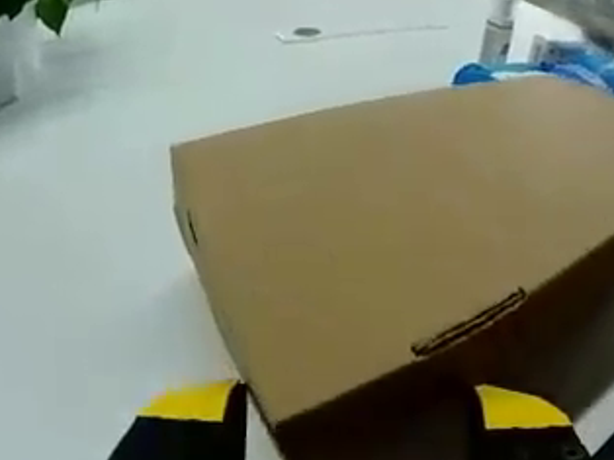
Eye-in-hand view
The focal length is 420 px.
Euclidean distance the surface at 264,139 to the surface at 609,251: 149 mm
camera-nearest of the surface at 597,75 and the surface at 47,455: the surface at 47,455
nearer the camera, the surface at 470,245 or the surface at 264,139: the surface at 470,245
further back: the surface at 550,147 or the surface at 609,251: the surface at 550,147
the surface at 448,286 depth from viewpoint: 109 mm
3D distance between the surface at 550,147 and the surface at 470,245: 87 mm
